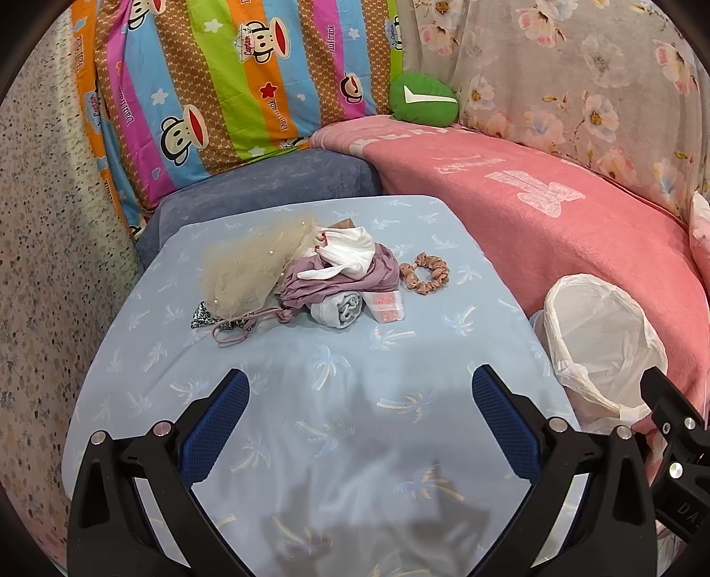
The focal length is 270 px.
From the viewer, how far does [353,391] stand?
259 mm

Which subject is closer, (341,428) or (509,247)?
(341,428)

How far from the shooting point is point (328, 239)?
0.336 metres

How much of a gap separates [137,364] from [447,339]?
423mm

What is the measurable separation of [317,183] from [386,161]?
0.723ft

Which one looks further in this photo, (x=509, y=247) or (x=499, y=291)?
(x=509, y=247)

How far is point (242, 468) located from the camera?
0.642ft

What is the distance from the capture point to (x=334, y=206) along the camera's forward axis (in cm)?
56.5

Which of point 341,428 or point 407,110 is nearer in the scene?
point 341,428

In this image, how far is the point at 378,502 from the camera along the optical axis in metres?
0.176

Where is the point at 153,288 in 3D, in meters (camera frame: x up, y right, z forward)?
(0.004, -0.394, 0.409)

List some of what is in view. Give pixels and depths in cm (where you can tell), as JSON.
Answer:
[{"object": "pale blue palm-print cloth", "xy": [337, 426], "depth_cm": 23.1}, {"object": "mauve cord", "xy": [222, 324]}]

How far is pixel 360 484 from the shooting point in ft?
0.621

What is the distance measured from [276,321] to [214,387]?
116 millimetres

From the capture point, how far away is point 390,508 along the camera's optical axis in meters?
0.171

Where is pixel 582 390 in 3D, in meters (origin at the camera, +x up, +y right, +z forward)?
(-0.111, 0.244, 0.212)

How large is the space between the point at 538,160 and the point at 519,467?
3.355ft

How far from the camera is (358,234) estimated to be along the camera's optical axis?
0.323 m
